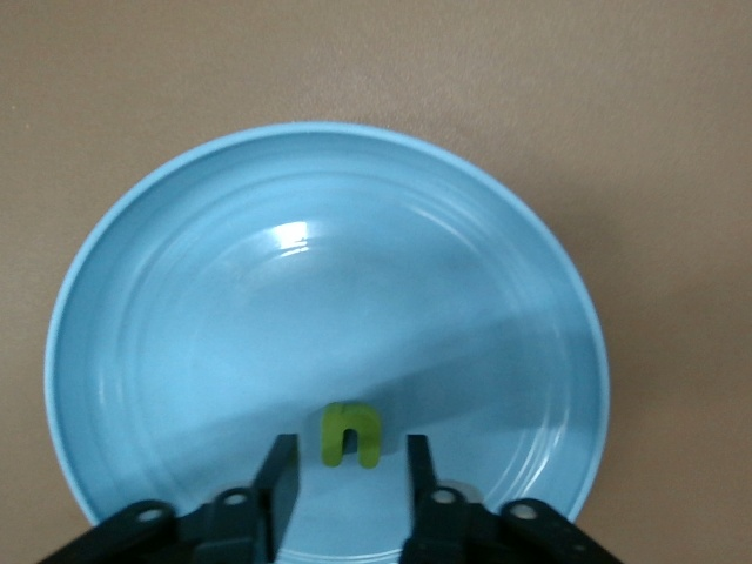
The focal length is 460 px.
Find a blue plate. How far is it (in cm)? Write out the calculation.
Pixel: (294, 269)
Endpoints: (47, 343), (603, 343)
Apparent size = 603 - 47 = 556 px
Actual size: about 19.0 cm
Depth = focal length * actual size / apparent size = 460 * 19.0 / 556 = 15.7 cm
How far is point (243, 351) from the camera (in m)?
0.17
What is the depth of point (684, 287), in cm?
17.4
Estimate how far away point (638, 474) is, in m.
0.19
